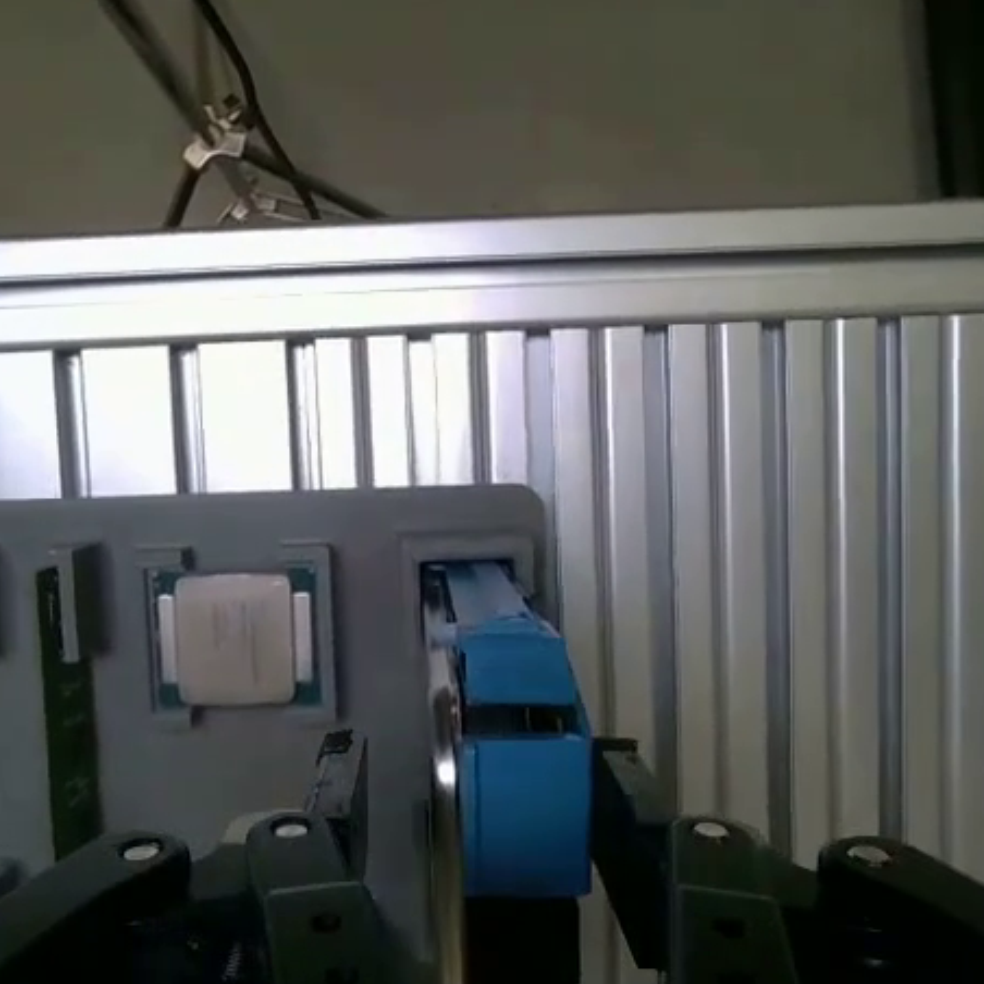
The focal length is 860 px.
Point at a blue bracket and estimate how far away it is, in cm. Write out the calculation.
Location: (525, 743)
Edge pixels: (461, 733), (587, 724)
Size in pixels = sqrt((587 - 461)^2 + (733 - 724)^2) = 126 px
True size ≈ 2.1 cm
Distance from the camera = focal length * true size / size in pixels = 860 * 2.1 / 126 = 14.3 cm
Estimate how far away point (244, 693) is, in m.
0.273
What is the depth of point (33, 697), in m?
0.286
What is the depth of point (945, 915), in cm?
8.4
